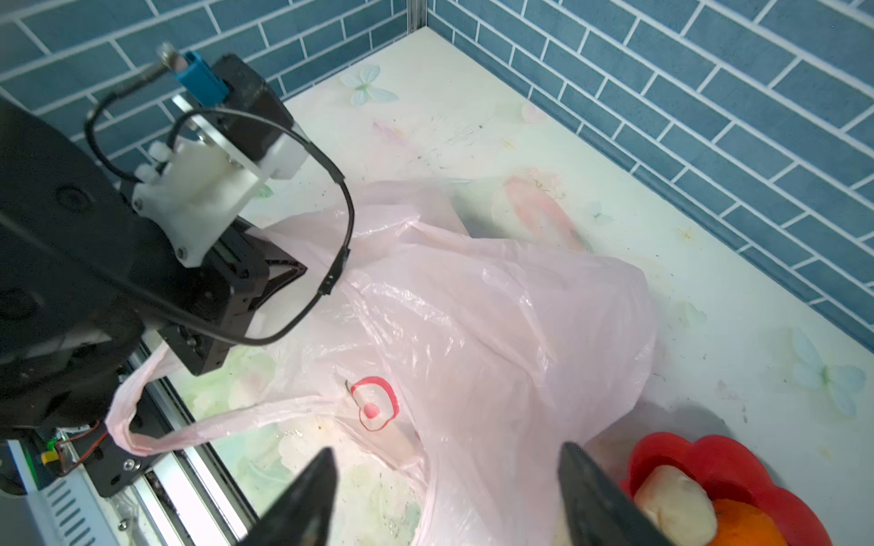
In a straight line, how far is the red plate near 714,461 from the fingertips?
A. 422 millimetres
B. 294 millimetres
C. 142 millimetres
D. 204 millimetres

A

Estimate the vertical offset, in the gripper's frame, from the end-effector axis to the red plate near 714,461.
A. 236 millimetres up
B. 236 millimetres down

B

